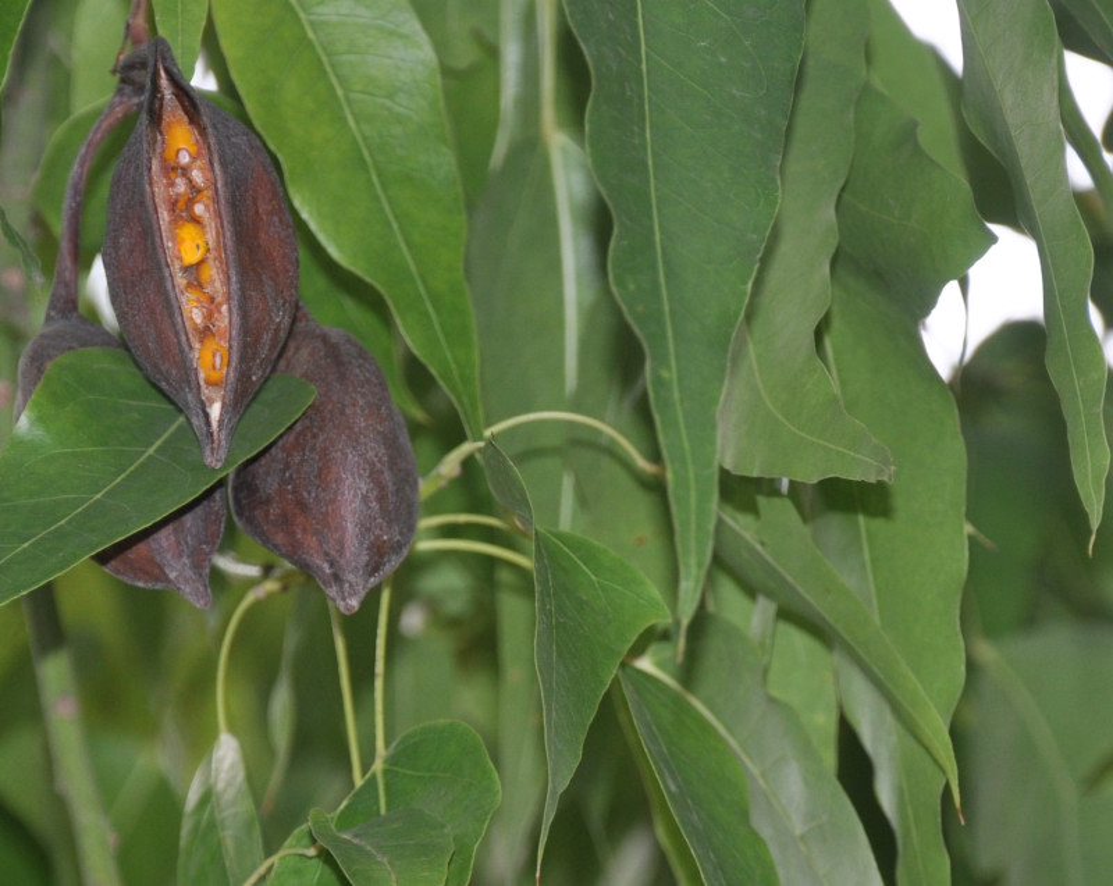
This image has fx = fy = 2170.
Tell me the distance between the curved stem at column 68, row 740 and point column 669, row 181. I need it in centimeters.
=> 16.0 cm
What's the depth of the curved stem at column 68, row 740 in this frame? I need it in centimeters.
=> 40.0 cm
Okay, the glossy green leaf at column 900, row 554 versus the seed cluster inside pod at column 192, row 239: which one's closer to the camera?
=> The seed cluster inside pod
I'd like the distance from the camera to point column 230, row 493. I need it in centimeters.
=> 34.1 cm
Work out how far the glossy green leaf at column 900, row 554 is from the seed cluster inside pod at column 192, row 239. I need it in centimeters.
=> 14.2 cm
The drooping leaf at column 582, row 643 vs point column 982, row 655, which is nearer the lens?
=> The drooping leaf at column 582, row 643
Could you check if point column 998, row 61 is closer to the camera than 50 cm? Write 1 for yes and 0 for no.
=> 1
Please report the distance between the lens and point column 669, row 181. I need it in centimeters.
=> 32.8 cm
